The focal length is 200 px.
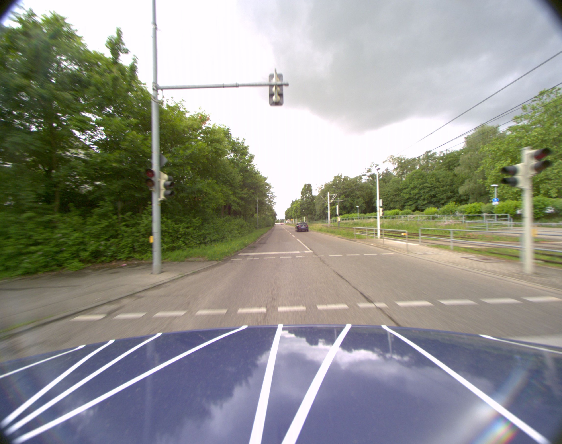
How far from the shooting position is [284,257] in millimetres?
9589

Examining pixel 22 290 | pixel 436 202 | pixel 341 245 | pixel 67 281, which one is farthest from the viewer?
pixel 436 202

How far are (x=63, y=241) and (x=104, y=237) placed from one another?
4.08 feet

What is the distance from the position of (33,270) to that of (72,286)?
1804 mm

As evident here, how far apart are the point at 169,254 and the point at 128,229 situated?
82.9 inches

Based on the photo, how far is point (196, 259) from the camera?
28.9 feet

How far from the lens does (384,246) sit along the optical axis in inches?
469

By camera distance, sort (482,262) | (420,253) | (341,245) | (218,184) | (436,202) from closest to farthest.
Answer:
(482,262), (420,253), (341,245), (218,184), (436,202)

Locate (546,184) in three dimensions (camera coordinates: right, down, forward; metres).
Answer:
(41.33, -5.80, 31.53)

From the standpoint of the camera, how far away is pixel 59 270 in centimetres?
686

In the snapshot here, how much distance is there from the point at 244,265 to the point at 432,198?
6741cm

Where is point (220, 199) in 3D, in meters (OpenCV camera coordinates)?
(-3.81, -1.42, 12.61)

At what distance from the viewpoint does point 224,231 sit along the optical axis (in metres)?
13.0

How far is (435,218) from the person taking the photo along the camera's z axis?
28.1 m

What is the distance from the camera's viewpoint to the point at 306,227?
29.0m

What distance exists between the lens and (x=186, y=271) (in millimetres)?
7100

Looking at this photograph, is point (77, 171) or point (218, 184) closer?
point (77, 171)

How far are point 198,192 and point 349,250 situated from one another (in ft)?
28.0

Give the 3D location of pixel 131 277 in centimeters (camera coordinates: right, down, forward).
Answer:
(-474, 175, 635)

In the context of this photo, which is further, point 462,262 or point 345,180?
point 345,180

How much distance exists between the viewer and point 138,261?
8.19 metres

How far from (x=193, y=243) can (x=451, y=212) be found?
29864 millimetres

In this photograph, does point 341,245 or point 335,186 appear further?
point 335,186
